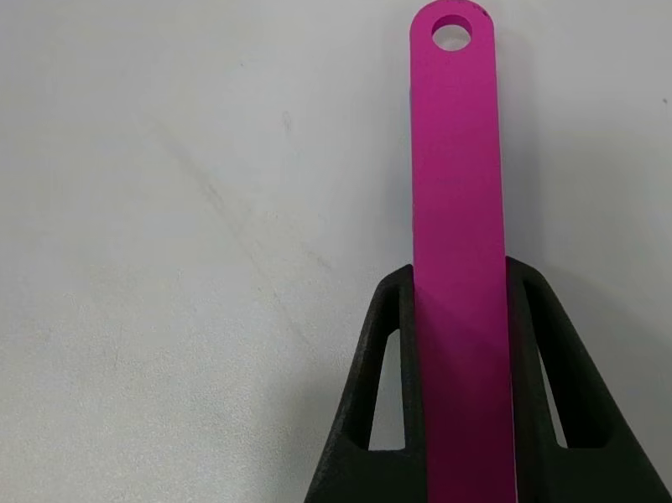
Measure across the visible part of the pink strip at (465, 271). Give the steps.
True span ≈ 2.0 cm
Edge pixels: (412, 274), (506, 270)
Apparent span = √((506 - 412)² + (274 - 270)²) = 94 px
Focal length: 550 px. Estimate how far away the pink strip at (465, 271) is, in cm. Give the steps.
Distance from the camera = focal length × true span / apparent span = 550 × 2.0 / 94 = 11.7 cm
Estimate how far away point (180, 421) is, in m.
0.125
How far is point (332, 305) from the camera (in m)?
0.129
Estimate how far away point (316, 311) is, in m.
0.129
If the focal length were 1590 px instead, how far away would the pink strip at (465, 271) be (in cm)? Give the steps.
Distance from the camera = focal length × true span / apparent span = 1590 × 2.0 / 94 = 33.8 cm
